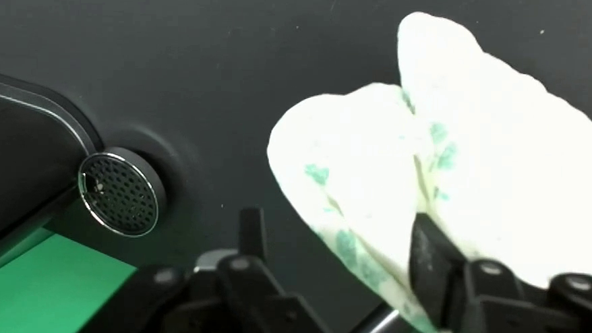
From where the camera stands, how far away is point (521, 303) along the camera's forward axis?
0.108m

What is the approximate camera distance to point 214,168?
17.30 inches

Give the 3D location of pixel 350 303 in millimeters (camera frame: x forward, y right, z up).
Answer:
(462, 50, -127)

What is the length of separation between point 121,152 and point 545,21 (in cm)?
33.5

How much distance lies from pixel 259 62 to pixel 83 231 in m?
0.302

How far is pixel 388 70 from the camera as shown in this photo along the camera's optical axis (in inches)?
13.96

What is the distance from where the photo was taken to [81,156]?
18.24 inches

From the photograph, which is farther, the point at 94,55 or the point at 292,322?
the point at 94,55

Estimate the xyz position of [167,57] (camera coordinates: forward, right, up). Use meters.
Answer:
(0.404, -0.106, 0.090)

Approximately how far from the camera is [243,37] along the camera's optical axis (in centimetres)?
37.5

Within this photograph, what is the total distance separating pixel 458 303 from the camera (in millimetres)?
132

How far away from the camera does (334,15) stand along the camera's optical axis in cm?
34.8

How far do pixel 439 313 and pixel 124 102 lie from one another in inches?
14.56

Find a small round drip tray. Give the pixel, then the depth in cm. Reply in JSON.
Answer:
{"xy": [121, 192], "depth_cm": 44.7}

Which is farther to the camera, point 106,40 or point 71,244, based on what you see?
point 71,244

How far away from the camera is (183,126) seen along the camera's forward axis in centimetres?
43.0

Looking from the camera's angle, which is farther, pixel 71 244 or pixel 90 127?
pixel 71 244

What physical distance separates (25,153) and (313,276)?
0.930 feet
